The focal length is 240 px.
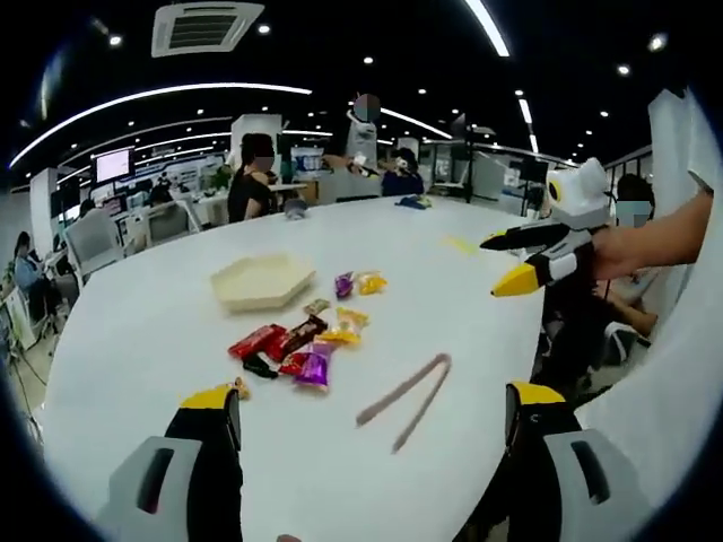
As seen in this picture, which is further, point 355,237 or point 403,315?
point 355,237

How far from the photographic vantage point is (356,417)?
211 mm

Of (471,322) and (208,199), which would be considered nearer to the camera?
(471,322)

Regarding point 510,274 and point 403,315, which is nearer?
point 510,274

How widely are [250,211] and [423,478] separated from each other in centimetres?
126.8

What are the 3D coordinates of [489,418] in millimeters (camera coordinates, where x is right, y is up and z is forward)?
(130, -150, 199)

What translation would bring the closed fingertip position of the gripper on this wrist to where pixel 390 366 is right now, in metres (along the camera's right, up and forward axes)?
(0.030, -0.058, 0.154)

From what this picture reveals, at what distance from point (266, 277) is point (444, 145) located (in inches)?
243.04

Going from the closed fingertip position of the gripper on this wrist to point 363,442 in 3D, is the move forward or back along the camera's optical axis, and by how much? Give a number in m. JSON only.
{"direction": "forward", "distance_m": 0.061}

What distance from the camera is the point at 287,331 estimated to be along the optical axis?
33.0cm

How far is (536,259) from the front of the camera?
7.75 inches

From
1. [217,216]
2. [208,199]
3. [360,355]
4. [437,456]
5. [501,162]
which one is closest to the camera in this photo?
[437,456]

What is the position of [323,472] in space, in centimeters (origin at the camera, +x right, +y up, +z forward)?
(-3.8, -16.8, 15.3)

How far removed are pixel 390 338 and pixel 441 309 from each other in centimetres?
11.7

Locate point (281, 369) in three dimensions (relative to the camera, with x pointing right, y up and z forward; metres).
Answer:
(-0.099, -0.106, 0.249)

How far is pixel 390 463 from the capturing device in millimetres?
164

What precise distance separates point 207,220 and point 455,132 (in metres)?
3.38

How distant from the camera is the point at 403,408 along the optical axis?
0.22m

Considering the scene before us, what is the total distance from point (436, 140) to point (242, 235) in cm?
599.5

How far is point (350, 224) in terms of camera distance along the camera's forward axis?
922 mm

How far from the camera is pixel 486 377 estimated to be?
0.831 ft

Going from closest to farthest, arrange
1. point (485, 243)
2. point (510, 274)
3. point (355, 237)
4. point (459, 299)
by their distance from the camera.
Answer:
point (510, 274), point (485, 243), point (459, 299), point (355, 237)

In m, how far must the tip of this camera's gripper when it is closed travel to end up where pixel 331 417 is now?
0.13

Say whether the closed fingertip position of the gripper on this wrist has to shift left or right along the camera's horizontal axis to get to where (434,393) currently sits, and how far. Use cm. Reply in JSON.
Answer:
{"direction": "right", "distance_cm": 7.7}

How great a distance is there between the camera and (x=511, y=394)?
0.296ft

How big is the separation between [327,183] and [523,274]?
16.237 feet

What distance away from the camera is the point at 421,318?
37.0cm
